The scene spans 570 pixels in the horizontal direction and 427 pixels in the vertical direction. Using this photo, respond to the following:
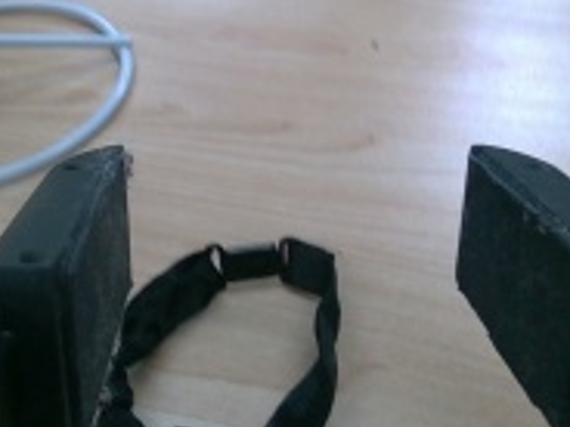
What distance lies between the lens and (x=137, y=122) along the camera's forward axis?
267mm

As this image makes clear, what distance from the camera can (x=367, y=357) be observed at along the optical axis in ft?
0.64

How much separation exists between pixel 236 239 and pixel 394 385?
69mm

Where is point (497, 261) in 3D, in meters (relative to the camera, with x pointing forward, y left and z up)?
(0.094, -0.029, -0.006)

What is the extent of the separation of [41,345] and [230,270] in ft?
0.45

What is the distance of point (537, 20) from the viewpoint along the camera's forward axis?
0.32 meters

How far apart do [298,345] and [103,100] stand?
141mm

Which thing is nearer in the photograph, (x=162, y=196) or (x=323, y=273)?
(x=323, y=273)

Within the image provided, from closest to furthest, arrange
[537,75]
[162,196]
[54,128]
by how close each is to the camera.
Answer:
[162,196], [54,128], [537,75]

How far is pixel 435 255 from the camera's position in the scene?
0.22 m

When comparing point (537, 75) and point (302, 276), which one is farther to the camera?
point (537, 75)

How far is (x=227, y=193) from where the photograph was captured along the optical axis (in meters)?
0.24

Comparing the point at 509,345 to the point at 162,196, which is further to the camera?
the point at 162,196

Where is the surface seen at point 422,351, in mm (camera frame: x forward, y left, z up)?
(197, -39, -39)

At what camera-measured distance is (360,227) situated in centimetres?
22.8

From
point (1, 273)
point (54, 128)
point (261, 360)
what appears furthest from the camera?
point (54, 128)

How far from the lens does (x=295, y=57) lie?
296 mm

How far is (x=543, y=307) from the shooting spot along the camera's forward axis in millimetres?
83

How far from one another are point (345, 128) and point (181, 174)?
6.7 centimetres

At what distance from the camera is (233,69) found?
291 millimetres

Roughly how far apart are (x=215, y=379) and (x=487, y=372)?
7.5 centimetres

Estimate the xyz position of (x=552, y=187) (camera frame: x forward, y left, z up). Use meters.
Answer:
(0.089, -0.034, 0.004)
